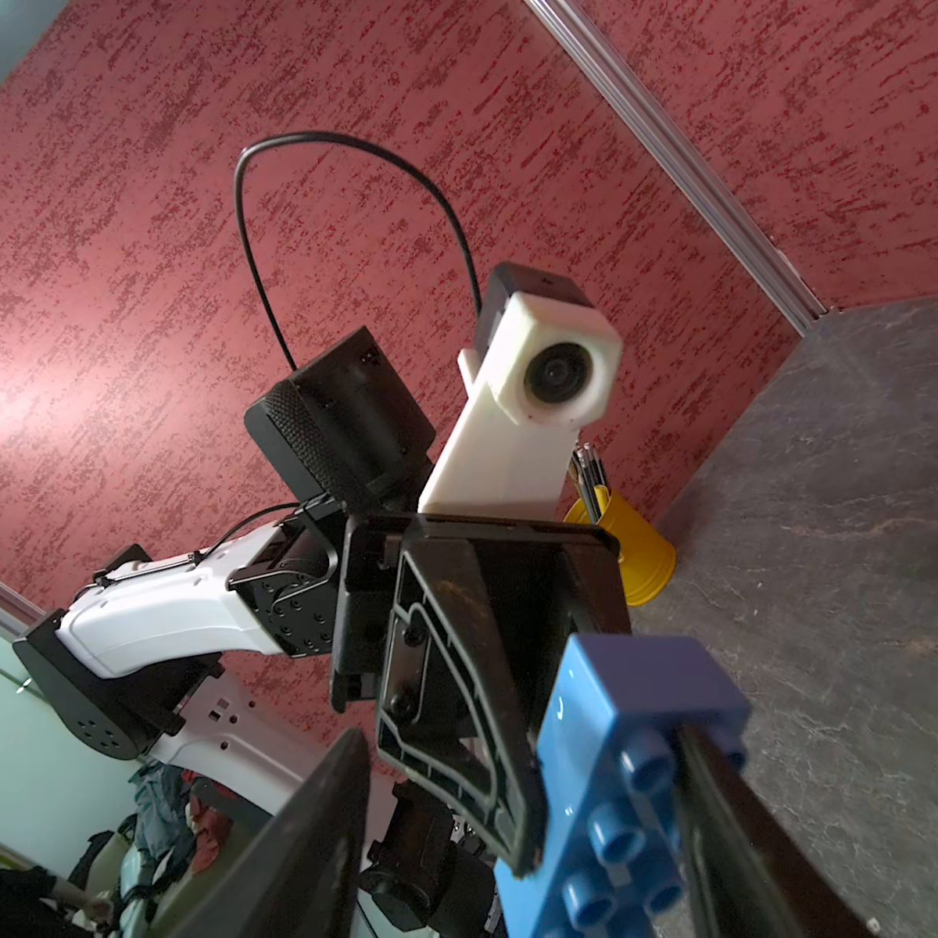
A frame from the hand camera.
Question: Can you tell how far the studs-up blue brick is from the camera? Measure in millimetres.
Answer: 94 mm

Question: Could you tell me how far to the left or right the studs-up blue brick is from the fingers? Measure in millimetres.
Answer: right: 20 mm

Question: camera view, up or down, to get the fingers pointed at the studs-up blue brick
Answer: up

